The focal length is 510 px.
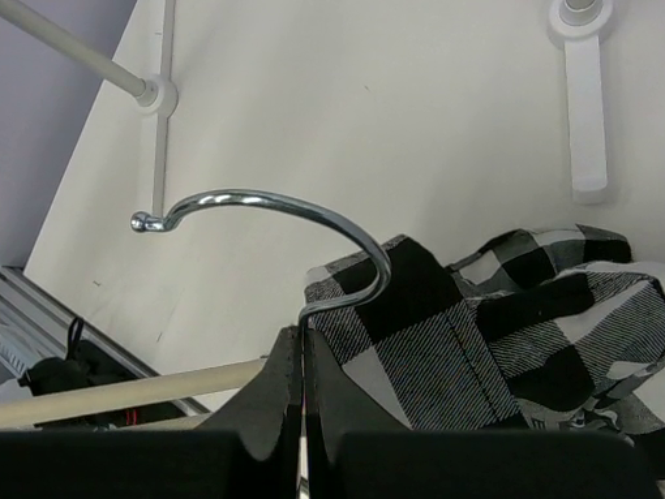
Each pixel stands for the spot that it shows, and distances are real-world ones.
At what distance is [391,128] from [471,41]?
0.400ft

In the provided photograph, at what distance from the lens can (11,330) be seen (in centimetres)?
75.4

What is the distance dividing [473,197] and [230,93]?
0.341 m

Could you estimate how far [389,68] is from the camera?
0.588m

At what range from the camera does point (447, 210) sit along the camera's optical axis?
0.543 m

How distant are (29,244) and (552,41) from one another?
2.591 ft

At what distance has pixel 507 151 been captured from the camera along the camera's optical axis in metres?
0.529

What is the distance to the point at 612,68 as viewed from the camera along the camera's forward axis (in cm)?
50.5

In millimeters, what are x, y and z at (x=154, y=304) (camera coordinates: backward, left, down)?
(-662, 235, 73)

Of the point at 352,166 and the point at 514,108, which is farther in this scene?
the point at 352,166

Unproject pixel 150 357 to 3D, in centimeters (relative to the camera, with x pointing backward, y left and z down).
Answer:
(-65.4, 23.9, 14.2)

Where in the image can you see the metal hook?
(265, 198)

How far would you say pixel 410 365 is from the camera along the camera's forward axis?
173 millimetres

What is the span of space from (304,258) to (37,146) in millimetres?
469

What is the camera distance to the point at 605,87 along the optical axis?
1.657 ft

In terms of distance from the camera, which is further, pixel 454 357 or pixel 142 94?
pixel 142 94

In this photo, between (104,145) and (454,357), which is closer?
(454,357)

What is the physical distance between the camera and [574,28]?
0.498 meters
